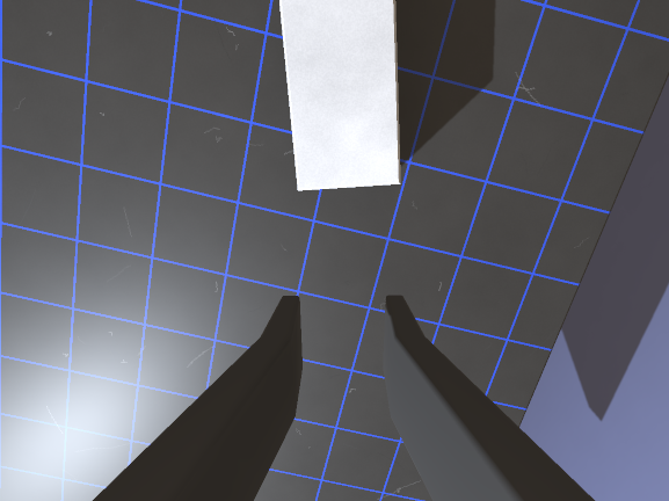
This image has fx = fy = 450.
Please give the three-axis offset from the jaws to pixel (356, 67). (Unit: centimeters) Roughly is fine. Say it as you would aloud. Right one centimetre / up six centimetres / forward eleven centimetres
What about the block seen at (342, 92), within 30 centimetres of the jaw tips? Return a boolean. True
up or down, end-effector frame, gripper line to pixel (302, 2), how far
(Unit: centimeters) Roughly is fine. Say it as you would aloud. Up nine centimetres
What's the camera's distance to pixel (302, 2)? (Unit: centimeters) Roughly is fine. Say it as you would aloud. Eighteen centimetres
Distance between end-effector fingertips and pixel (546, 256)? (Unit: centimeters) Roughly is fine. Say it as you would aloud. Nineteen centimetres
